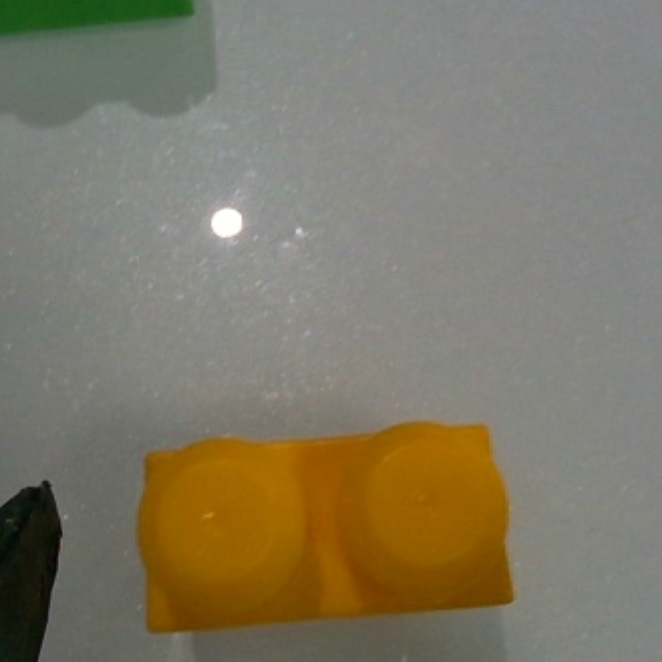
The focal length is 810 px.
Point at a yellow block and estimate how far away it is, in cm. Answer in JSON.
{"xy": [328, 528], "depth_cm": 13.7}
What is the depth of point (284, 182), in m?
0.225
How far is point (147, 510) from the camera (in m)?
0.132
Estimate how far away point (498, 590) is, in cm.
13.0
